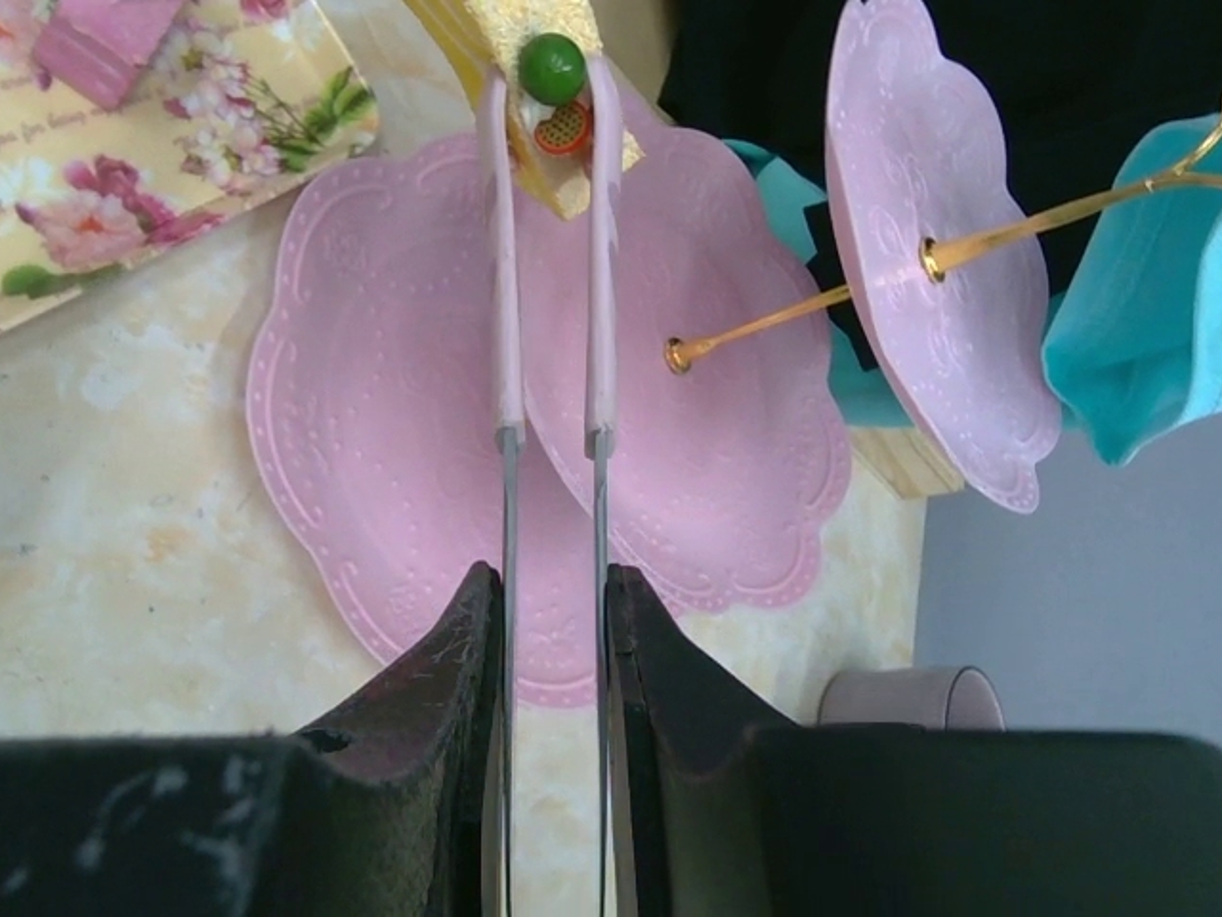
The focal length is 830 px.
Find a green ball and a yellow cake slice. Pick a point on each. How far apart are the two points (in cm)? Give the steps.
Green ball: at (552, 58), depth ≈ 17.2 cm
Yellow cake slice: at (474, 39), depth ≈ 17.6 cm
Offset in the image plane ≈ 1.8 cm
Depth offset = 17.6 − 17.2 = 0.4 cm
Distance = √(offset in the image plane² + depth offset²) = √(1.8² + 0.4²) = 1.8 cm
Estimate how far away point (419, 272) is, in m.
0.37
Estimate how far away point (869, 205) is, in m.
0.23
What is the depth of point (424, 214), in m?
0.37
